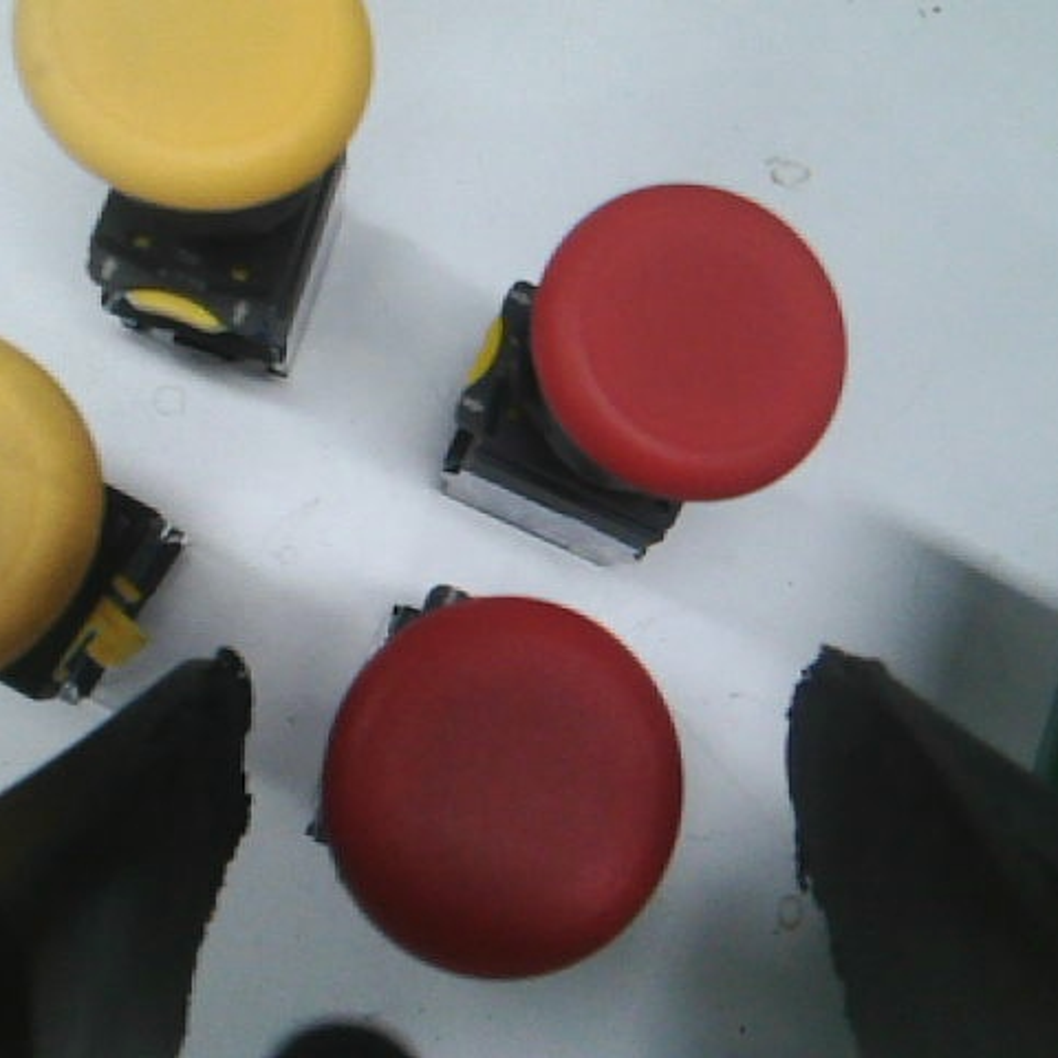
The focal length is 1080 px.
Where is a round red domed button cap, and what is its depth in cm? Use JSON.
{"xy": [505, 781], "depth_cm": 11.3}
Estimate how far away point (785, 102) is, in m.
0.22
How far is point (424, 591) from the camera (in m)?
0.19
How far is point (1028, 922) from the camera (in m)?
0.08
